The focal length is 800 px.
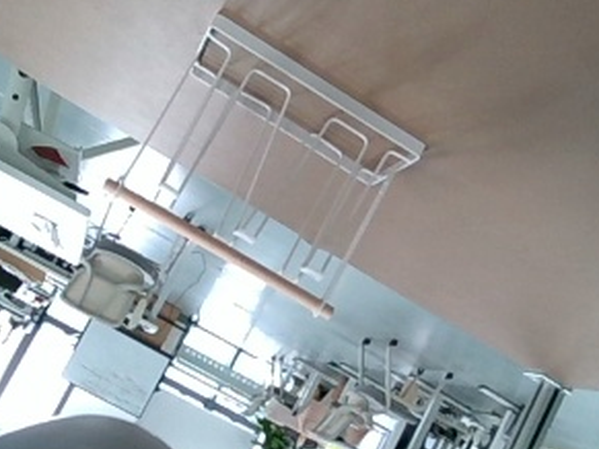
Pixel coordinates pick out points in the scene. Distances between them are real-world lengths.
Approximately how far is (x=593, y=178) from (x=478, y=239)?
266 millimetres

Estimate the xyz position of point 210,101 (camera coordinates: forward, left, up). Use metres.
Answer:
(0.905, 0.099, 0.134)

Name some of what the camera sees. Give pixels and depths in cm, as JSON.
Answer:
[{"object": "rack", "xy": [266, 161], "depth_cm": 98.2}]

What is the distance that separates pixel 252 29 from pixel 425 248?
0.424 meters

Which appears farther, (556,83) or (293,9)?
(293,9)

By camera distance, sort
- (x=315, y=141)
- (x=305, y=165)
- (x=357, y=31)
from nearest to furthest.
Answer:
(x=357, y=31) < (x=315, y=141) < (x=305, y=165)

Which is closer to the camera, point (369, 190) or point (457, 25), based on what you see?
point (457, 25)

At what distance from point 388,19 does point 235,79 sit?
248 millimetres

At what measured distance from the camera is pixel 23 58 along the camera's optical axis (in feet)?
3.758

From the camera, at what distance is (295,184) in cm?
100.5

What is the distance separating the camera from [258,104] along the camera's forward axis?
33.20 inches

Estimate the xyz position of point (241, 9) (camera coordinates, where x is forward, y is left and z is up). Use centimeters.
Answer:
(70.6, 5.0, 18.2)

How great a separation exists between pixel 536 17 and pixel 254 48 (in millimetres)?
288

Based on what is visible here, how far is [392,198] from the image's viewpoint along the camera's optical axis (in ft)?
3.090

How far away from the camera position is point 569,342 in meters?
1.116

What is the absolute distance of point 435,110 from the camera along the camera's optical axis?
697 mm

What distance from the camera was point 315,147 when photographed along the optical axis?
86.9 cm

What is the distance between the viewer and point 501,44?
0.567 metres
